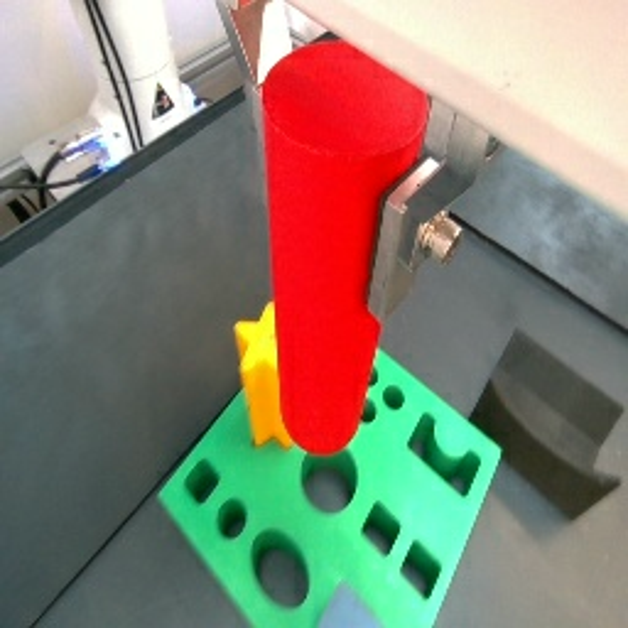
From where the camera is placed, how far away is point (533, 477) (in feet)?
1.279

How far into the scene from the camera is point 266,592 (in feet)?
1.149

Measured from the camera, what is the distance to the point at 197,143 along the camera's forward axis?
414 millimetres

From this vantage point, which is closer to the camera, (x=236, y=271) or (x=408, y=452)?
(x=408, y=452)

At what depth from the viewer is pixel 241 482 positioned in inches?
13.83

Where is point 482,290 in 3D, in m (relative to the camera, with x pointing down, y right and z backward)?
(-0.027, 0.241, -0.526)

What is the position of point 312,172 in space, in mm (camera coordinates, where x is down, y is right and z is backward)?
(-32, 2, -114)

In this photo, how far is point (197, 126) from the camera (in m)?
0.431

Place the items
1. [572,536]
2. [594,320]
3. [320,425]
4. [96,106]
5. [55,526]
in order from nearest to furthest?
[320,425], [55,526], [572,536], [594,320], [96,106]

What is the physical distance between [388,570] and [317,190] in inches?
11.00

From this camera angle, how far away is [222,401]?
431 mm

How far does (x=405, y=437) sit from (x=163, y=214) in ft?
0.973

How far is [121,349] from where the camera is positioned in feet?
1.222

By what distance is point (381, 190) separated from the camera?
0.120 meters

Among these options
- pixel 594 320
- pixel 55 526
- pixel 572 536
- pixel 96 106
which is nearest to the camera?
pixel 55 526

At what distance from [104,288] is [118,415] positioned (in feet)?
0.307

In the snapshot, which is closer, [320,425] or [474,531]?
[320,425]

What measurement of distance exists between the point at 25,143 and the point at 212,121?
0.542m

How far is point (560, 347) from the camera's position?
1.578ft

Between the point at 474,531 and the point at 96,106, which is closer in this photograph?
the point at 474,531

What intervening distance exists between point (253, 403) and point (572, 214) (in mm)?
474

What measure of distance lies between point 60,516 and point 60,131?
1.878ft

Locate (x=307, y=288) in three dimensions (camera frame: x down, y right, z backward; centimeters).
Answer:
(-0.8, 0.1, -14.7)
